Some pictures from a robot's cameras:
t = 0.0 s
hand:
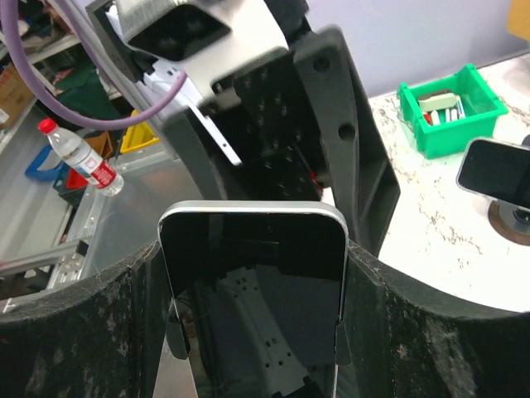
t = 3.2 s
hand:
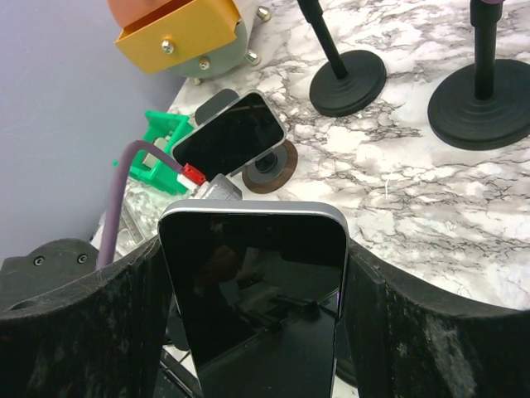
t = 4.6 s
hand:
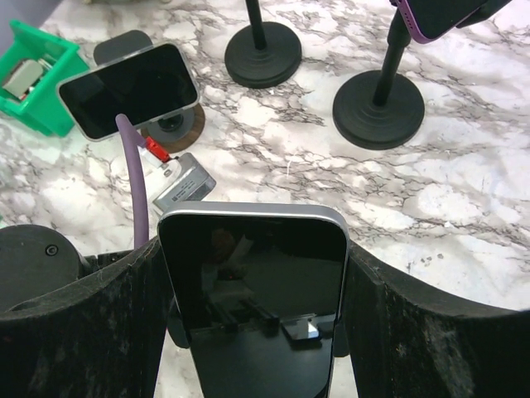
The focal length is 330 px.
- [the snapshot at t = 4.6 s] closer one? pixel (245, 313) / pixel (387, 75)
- Pixel (245, 313)
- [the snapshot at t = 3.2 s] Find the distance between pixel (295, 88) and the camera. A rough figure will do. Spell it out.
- Twenty-one inches
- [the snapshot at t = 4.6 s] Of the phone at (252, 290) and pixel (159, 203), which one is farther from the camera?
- Pixel (159, 203)
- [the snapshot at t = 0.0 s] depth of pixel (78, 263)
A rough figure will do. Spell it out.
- Twenty-nine inches
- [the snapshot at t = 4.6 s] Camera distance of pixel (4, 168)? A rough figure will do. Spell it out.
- Nineteen inches
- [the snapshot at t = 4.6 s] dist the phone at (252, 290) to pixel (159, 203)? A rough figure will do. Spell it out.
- Five inches
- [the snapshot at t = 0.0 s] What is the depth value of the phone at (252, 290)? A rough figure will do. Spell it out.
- Five inches
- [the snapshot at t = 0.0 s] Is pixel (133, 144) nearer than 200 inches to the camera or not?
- Yes
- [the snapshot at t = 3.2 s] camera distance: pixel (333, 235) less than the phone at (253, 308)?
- Yes
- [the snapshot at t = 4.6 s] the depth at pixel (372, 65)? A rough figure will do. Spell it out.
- Seventeen inches
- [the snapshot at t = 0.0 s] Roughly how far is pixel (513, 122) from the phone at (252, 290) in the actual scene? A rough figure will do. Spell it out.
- Twenty-five inches
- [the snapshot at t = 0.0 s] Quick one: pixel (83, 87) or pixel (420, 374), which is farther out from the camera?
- Pixel (83, 87)
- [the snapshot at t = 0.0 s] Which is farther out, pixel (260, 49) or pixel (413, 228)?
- Pixel (413, 228)
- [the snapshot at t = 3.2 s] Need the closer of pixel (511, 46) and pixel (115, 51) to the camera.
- Pixel (511, 46)
